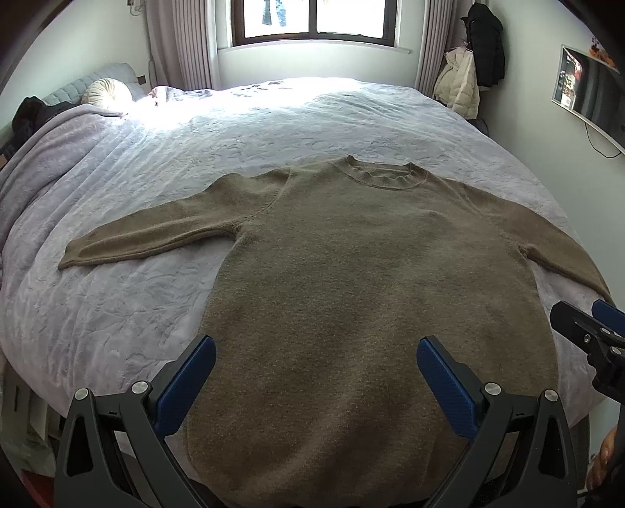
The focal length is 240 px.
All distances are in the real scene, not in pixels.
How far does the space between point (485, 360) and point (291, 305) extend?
190 millimetres

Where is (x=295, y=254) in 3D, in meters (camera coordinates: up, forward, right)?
(0.013, 0.256, -0.020)

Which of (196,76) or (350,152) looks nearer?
(350,152)

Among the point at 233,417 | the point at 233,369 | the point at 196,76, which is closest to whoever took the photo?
the point at 233,417

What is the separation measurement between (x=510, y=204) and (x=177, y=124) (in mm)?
1040

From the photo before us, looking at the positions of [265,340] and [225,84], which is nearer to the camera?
[265,340]

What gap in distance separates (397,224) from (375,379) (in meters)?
0.20

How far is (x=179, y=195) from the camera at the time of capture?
36.8 centimetres

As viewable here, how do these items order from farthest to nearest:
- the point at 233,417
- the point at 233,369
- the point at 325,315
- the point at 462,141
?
the point at 462,141, the point at 325,315, the point at 233,369, the point at 233,417

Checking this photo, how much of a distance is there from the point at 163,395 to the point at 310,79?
1.54 metres

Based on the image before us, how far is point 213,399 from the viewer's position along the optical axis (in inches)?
6.26

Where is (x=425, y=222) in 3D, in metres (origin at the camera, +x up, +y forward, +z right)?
(0.060, 0.299, 0.152)

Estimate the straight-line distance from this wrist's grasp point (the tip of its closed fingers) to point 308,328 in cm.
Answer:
7.3

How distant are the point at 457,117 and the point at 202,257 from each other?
3.474 ft

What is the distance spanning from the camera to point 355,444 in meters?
0.14

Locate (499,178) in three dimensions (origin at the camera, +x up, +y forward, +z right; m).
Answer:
(0.196, 0.392, 0.410)

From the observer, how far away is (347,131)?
0.51 meters

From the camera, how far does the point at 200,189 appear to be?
37.3 centimetres

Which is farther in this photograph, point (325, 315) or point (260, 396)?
point (325, 315)

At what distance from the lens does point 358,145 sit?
17.99 inches

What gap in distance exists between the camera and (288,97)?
2.704ft

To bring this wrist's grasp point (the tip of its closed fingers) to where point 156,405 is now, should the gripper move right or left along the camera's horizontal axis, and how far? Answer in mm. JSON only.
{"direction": "left", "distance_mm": 50}

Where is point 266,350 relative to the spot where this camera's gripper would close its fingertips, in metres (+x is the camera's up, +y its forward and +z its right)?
(-0.034, 0.058, -0.039)

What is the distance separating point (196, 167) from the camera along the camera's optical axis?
0.43 metres

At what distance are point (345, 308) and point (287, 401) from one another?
96 millimetres

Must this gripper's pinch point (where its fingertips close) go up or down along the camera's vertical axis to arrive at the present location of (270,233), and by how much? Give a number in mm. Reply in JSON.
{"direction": "up", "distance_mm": 74}

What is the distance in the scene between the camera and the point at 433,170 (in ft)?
1.33
